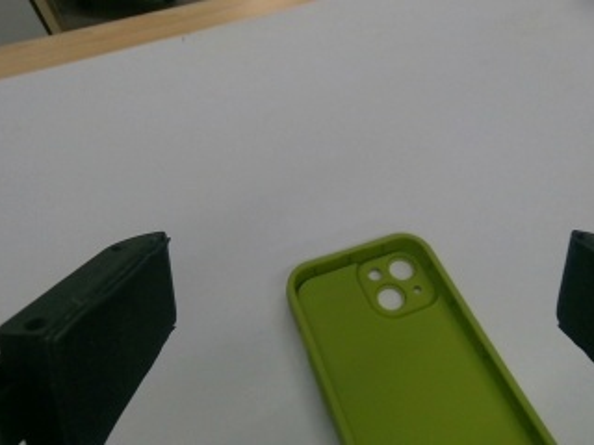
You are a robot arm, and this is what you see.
The point at <338, 123> — depth?
Options: 27.7 centimeters | 56.1 centimeters
27.7 centimeters
Range to the point at <529, 321>?
Options: 11.1 centimeters | 18.6 centimeters
18.6 centimeters
Estimate how far from the lens the case near <413, 362> is.
Options: 45.5 centimeters | 28.3 centimeters | 17.7 centimeters | 73.0 centimeters
17.7 centimeters
i need the depth for the point at <167, 419>
Options: 25.3 centimeters | 16.6 centimeters
16.6 centimeters
Find out if the point at <95, 54> is farther than 70 centimeters from the camera
Options: No | Yes
No
Hey, which is nearer the camera, the point at <490, 154> or the point at <433, 384>?
Options: the point at <490, 154> | the point at <433, 384>
the point at <433, 384>
In the actual world, the case near <413, 362> is how far from the point at <433, 384> (cm)?
1.2 centimeters
